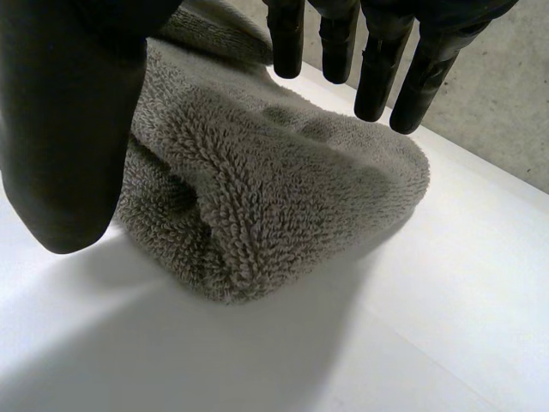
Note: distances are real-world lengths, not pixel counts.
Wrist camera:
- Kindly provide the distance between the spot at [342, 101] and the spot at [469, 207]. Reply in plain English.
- roughly 26.6 cm
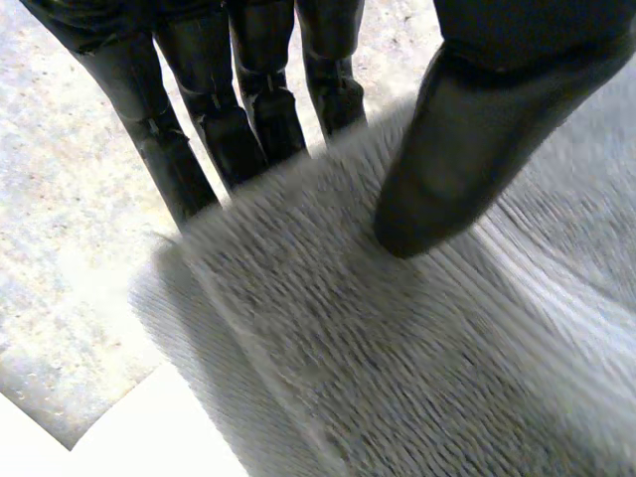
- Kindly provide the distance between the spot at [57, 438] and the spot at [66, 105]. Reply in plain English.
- roughly 39.2 cm
